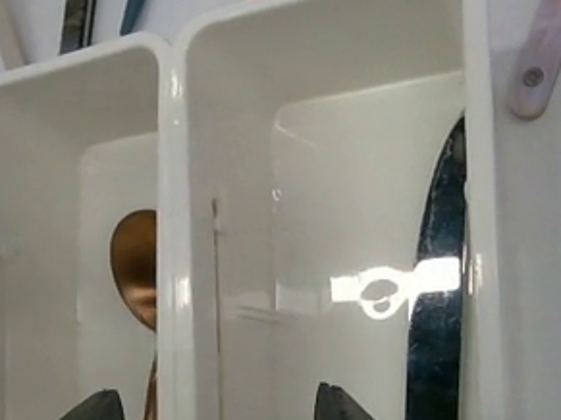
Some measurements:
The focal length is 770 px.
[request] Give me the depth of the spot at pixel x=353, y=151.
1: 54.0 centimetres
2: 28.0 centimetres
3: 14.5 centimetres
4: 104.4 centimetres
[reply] 2
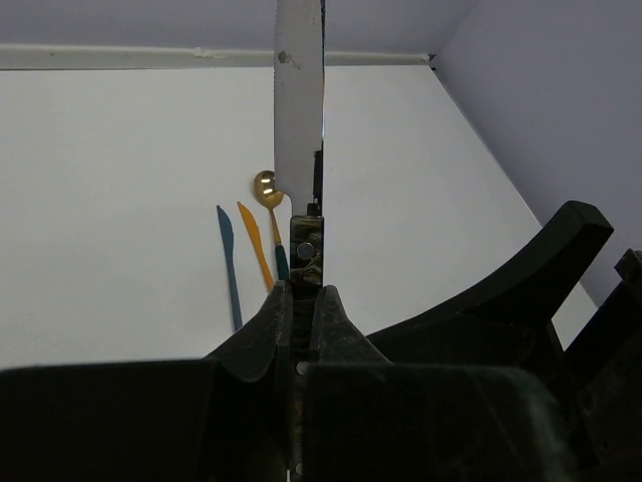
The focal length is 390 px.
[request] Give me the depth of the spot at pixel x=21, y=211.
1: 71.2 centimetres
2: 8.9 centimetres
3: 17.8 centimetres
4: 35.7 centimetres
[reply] 4
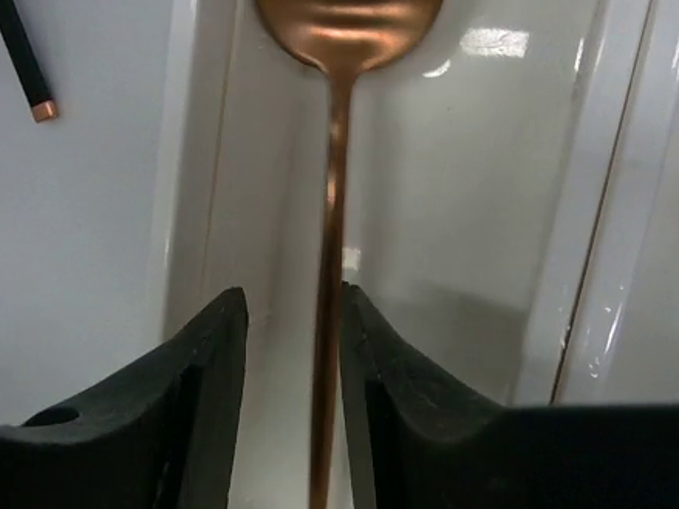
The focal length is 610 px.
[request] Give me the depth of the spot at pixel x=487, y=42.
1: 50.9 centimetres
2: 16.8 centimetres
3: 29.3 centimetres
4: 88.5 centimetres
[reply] 2
